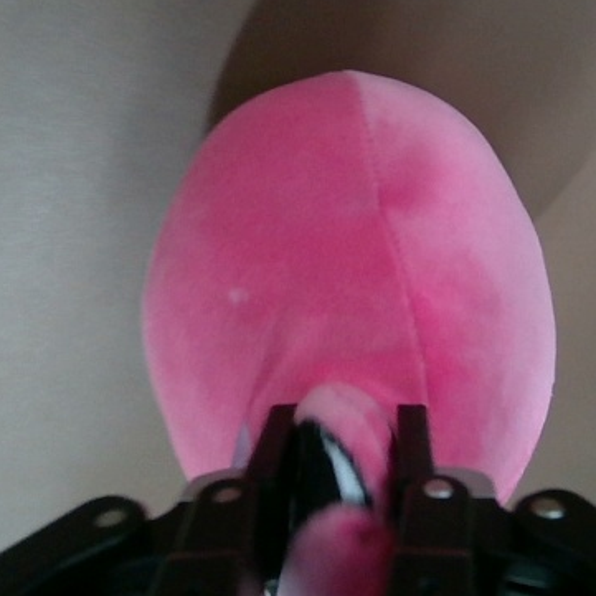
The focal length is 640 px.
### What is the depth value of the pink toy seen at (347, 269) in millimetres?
161mm

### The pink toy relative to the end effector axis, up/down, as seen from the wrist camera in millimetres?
Up: 44mm

